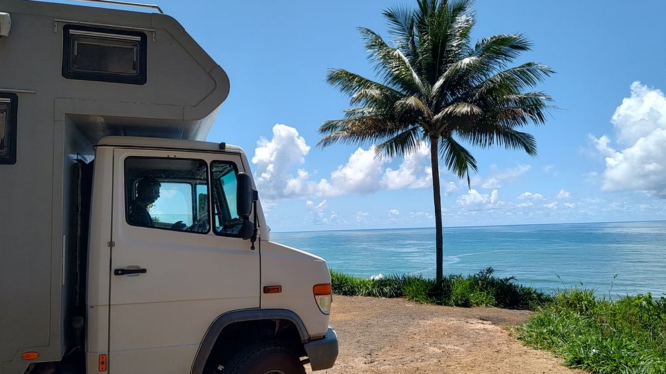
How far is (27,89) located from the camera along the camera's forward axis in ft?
12.8

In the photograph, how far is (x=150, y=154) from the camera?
4.50 metres

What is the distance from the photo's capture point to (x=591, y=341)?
773 cm

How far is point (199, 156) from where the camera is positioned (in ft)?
15.2

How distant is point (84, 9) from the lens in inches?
161

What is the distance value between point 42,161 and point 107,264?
0.92 metres

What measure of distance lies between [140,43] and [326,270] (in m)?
2.56

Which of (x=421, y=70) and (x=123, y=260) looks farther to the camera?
(x=421, y=70)

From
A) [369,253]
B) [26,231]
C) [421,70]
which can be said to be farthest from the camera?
[369,253]

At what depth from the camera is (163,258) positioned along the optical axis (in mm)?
4245

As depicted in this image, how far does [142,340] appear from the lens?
4.16 metres

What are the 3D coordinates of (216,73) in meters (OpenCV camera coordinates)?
(-0.99, -0.96, 4.41)

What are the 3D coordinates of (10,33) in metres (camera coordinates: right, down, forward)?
(-2.38, -1.13, 3.87)

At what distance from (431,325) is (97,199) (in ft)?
27.3

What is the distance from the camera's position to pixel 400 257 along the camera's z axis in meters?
62.2

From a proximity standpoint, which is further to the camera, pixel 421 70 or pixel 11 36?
pixel 421 70

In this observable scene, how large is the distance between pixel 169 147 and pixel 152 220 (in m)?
0.67

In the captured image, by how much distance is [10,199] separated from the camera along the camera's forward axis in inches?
149

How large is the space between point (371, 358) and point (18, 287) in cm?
571

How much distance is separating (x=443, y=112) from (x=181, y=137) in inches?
491

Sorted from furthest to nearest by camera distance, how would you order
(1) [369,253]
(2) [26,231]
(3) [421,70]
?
1. (1) [369,253]
2. (3) [421,70]
3. (2) [26,231]

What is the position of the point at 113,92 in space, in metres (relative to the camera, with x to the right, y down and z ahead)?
(-1.75, -0.75, 4.15)
